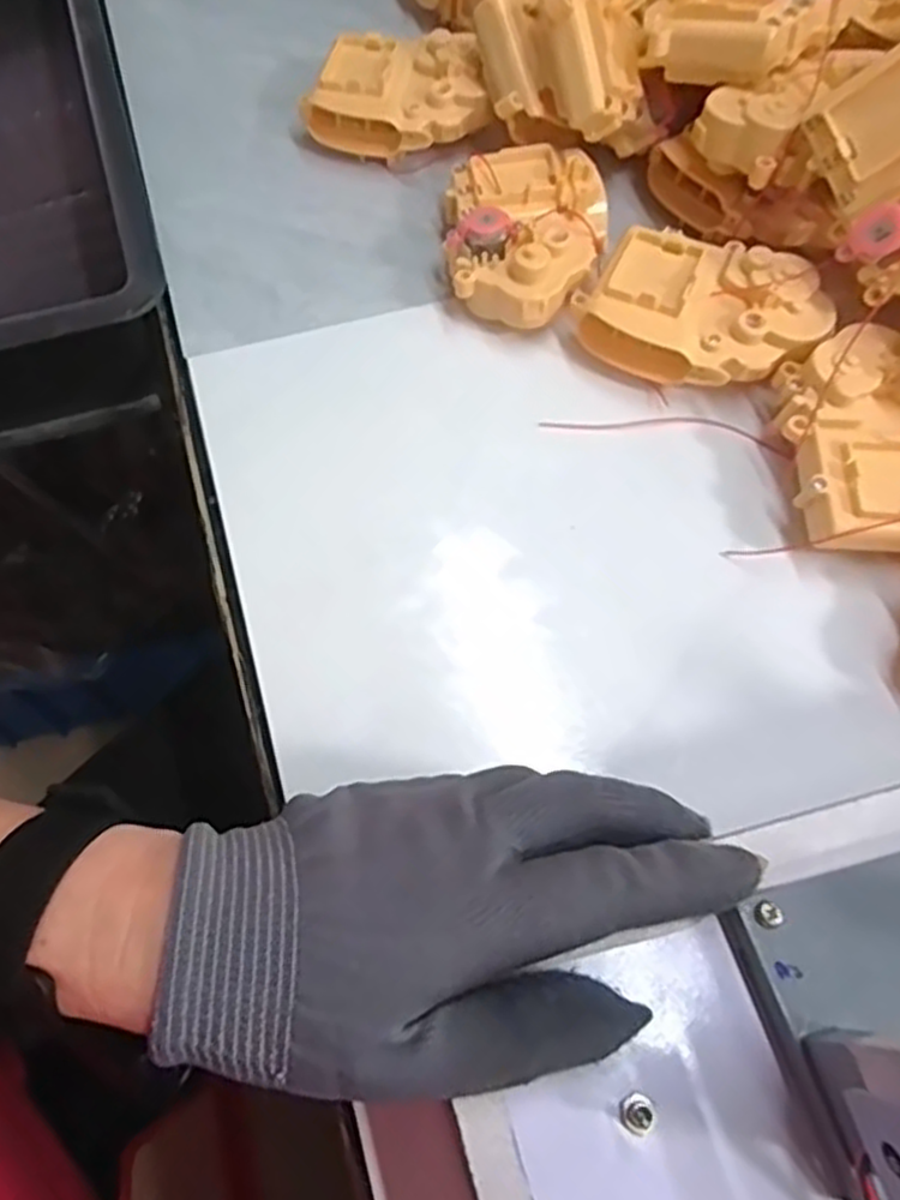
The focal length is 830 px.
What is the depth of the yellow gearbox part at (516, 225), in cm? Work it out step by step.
Edge pixels: (525, 145), (525, 331)
Actual span ≈ 8.9 cm
Span in the image = 331 − 145 = 186 px
Depth = focal length × actual span ÷ span in the image = 830 × 8.9 ÷ 186 = 39.7 cm
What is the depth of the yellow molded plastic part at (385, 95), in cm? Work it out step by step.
Edge pixels: (299, 106), (488, 95)
Actual span ≈ 9.8 cm
Span in the image = √((488 − 299)² + (106 − 95)²) = 189 px
Depth = focal length × actual span ÷ span in the image = 830 × 9.8 ÷ 189 = 43.0 cm
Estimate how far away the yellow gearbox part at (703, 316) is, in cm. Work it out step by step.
Edge pixels: (578, 291), (827, 336)
Actual span ≈ 11.4 cm
Span in the image = √((827 − 578)² + (336 − 291)²) = 253 px
Depth = focal length × actual span ÷ span in the image = 830 × 11.4 ÷ 253 = 37.4 cm
